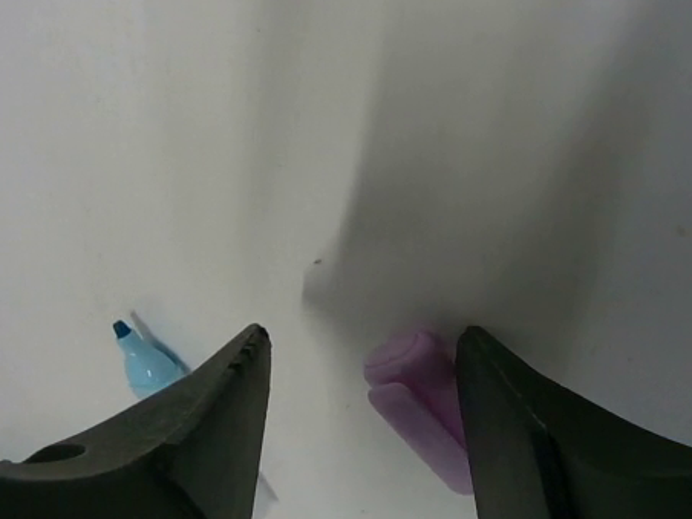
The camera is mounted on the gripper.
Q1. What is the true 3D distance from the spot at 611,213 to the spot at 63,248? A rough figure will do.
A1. roughly 18 cm

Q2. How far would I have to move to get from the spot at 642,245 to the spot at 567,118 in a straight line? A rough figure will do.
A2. roughly 3 cm

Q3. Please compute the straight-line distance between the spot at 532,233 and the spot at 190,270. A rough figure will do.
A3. roughly 11 cm

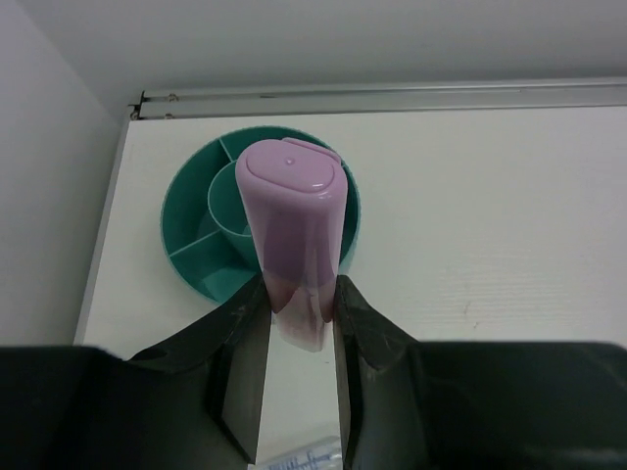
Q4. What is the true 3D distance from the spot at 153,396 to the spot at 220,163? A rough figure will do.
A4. roughly 29 cm

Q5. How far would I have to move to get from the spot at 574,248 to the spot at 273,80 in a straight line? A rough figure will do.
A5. roughly 38 cm

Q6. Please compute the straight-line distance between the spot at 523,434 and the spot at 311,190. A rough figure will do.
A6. roughly 5 cm

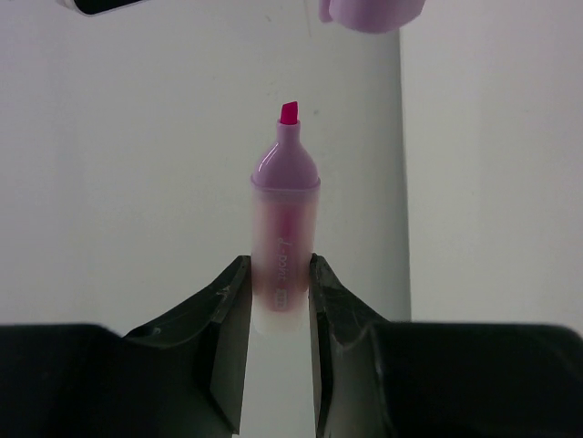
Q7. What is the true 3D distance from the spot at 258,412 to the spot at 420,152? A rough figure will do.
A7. roughly 55 cm

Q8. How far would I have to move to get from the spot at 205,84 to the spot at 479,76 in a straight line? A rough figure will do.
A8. roughly 41 cm

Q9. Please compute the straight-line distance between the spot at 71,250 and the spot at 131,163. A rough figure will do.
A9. roughly 17 cm

